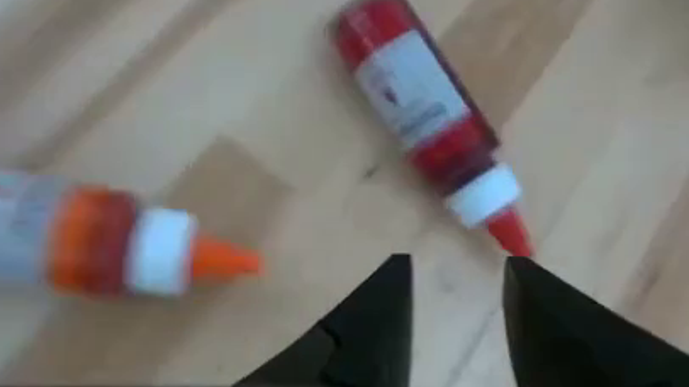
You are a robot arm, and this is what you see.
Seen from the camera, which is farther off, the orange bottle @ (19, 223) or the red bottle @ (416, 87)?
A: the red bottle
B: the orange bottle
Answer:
A
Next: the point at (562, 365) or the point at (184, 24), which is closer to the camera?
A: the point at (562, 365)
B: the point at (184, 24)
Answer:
A
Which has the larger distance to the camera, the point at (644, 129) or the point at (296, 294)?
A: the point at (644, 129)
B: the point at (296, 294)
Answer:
A
